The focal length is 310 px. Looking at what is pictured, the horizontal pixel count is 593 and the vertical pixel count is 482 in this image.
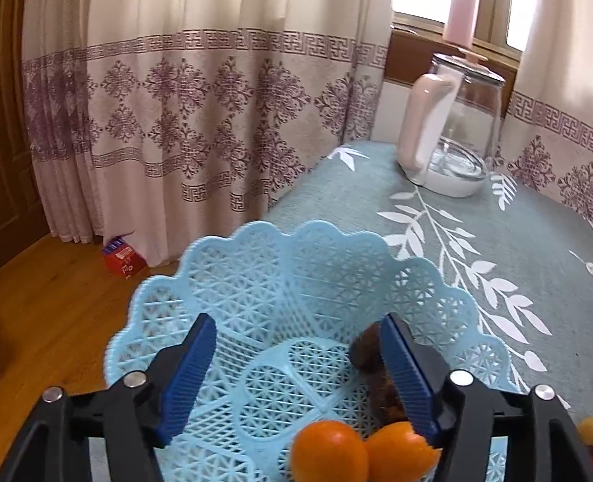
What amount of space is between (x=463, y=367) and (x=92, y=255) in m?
1.483

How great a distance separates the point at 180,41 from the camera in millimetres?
562

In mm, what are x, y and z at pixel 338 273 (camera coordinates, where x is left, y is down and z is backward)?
(-30, 23, -213)

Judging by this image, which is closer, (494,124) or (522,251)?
(522,251)

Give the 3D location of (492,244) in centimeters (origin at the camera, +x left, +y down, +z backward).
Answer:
(-23.5, 0.4, -31.1)

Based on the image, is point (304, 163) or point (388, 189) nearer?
point (388, 189)

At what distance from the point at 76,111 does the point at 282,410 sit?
129.9 centimetres

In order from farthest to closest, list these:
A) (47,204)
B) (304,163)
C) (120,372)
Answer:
1. (47,204)
2. (304,163)
3. (120,372)

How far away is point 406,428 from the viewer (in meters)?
0.125

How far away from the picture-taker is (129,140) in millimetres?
925

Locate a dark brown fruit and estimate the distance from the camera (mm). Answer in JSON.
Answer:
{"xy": [371, 353], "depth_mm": 166}

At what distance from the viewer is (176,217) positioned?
3.289 ft

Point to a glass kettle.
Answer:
[458, 130]

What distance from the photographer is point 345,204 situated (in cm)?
32.6

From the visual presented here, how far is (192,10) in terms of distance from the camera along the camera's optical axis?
0.506m

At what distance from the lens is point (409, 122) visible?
33.0 centimetres

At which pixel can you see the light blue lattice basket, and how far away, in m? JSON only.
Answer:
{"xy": [249, 274], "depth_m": 0.193}

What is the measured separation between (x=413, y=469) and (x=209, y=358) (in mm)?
113

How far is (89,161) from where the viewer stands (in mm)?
1027

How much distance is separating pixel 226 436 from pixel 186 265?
0.316 feet
